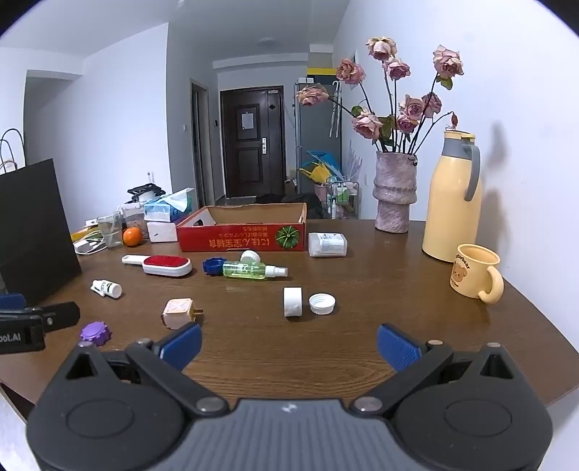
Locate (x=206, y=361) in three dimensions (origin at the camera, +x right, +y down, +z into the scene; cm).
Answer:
(-11.1, 13.1, 32.6)

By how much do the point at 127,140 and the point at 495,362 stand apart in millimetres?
3466

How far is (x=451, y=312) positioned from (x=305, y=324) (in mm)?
254

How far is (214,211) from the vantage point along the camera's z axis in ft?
2.776

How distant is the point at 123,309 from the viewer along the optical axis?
1.410ft

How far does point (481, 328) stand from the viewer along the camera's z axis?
349 mm

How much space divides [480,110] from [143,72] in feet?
10.706

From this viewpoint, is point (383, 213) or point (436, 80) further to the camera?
point (383, 213)

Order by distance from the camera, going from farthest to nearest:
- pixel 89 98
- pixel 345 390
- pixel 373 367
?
1. pixel 89 98
2. pixel 373 367
3. pixel 345 390

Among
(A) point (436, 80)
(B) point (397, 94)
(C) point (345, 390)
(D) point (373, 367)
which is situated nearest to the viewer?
(C) point (345, 390)

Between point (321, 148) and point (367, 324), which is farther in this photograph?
point (321, 148)

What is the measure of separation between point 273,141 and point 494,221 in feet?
15.012

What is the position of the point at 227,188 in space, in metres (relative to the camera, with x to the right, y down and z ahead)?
(-1.207, -1.401, 4.922)

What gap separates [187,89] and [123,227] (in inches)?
123.17

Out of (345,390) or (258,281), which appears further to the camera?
(258,281)

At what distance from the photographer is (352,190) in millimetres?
2213

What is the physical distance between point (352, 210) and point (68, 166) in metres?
3.696

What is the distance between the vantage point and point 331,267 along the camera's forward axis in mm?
566

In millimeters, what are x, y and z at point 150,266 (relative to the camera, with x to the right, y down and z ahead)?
(-311, 10, 541)

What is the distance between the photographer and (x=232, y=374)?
30.7cm

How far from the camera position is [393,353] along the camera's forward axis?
112 mm

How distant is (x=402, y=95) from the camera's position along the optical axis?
111.9 cm

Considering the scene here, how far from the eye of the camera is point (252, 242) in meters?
0.646
